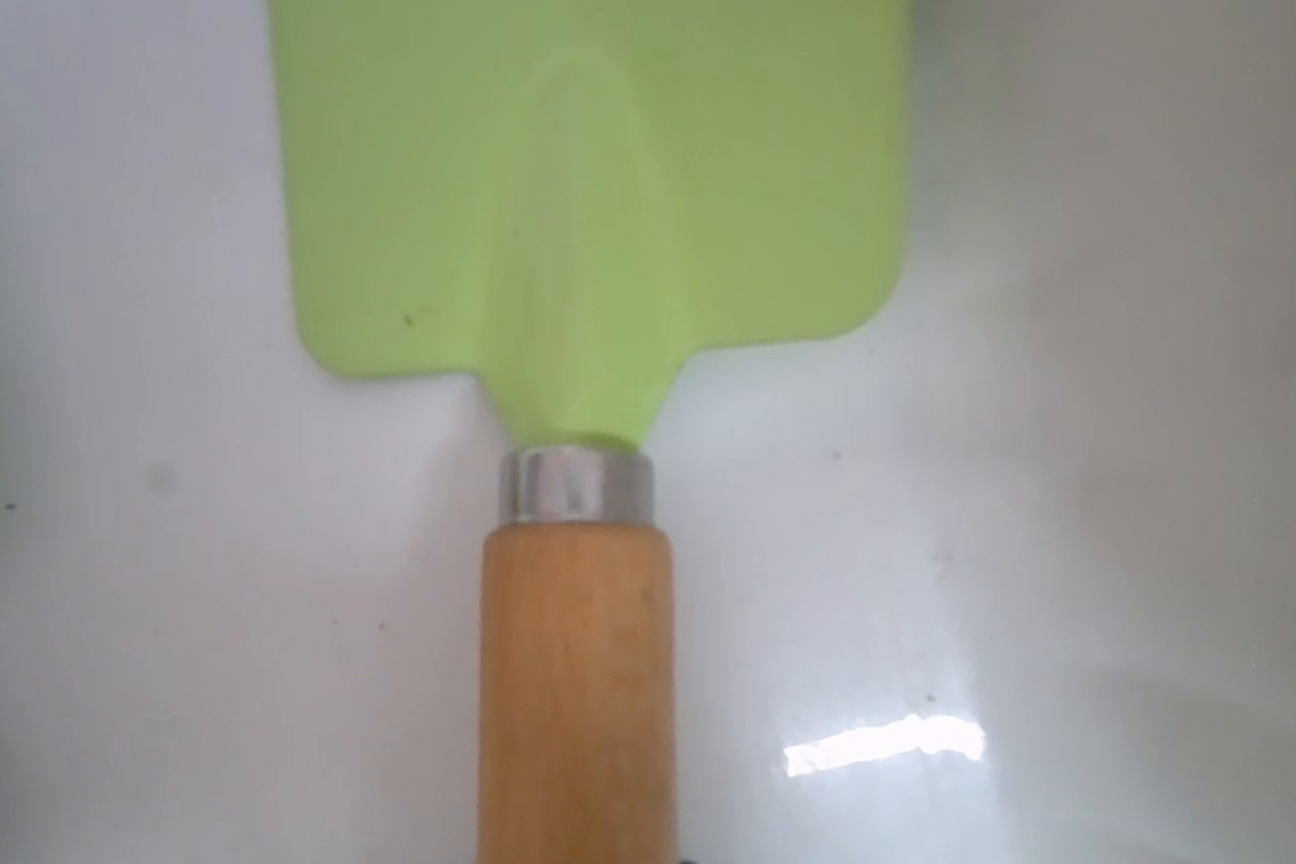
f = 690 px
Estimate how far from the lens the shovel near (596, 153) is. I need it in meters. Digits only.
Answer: 0.078
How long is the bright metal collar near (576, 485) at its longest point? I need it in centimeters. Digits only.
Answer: 1.8
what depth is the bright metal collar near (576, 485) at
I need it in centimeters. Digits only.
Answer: 7.7
